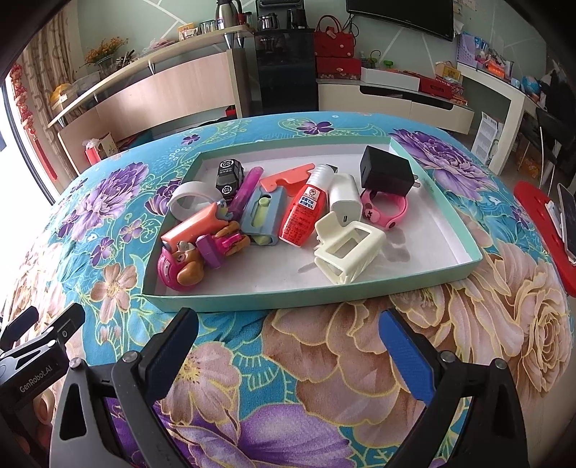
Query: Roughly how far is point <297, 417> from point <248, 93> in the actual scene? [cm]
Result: 150.7 cm
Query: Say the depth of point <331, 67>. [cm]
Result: 106.1 cm
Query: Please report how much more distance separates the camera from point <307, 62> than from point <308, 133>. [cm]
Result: 54.6 cm
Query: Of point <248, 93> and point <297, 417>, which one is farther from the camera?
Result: Point <248, 93>
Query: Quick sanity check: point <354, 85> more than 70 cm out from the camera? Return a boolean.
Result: True
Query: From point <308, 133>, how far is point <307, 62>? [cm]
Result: 99.0 cm
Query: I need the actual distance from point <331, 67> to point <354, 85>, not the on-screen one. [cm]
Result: 22.9 cm
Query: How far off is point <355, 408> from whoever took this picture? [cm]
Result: 11.3 cm
